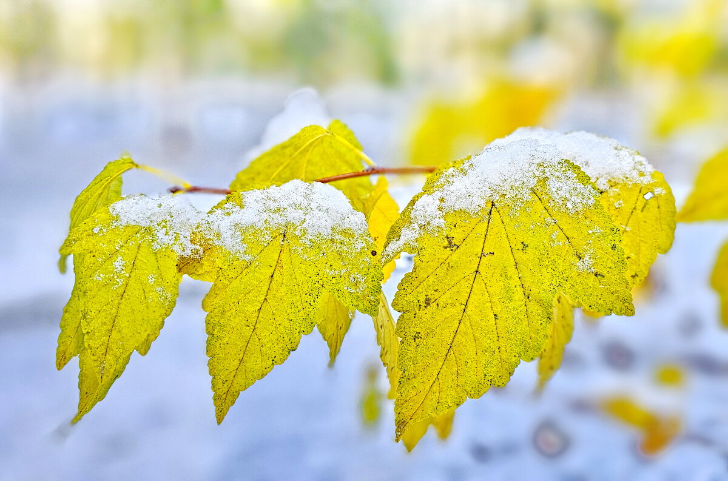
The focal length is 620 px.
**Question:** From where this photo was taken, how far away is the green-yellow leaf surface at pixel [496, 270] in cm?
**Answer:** 8.8

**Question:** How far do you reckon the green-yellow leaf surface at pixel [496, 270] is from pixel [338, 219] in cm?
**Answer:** 2.5

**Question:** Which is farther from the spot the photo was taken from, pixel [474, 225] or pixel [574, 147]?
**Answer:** pixel [574, 147]

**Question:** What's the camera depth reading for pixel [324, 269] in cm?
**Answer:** 9.1

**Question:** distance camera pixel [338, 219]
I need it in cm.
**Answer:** 9.6

